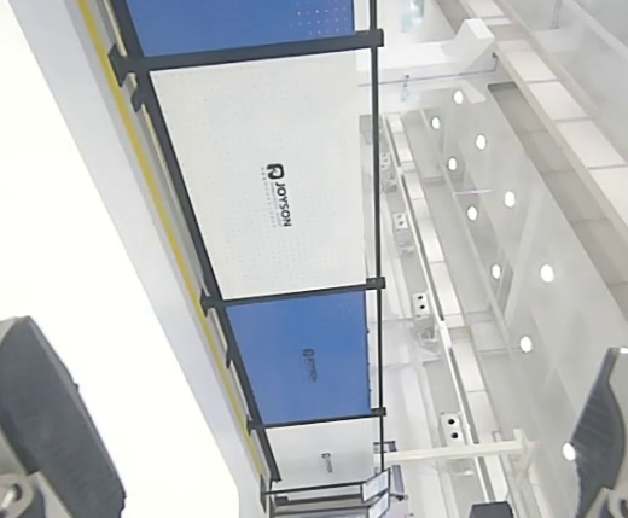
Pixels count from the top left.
The spot at 145,28 sits 7.6 feet from the camera.
The picture puts the spot at 359,348 at a depth of 10.4 feet.
The distance separating the spot at 445,359 and the spot at 131,303 is roughly 24.1 feet.
Checking the spot at 445,359 against the spot at 393,18, the farther from the camera turns out to be the spot at 393,18.
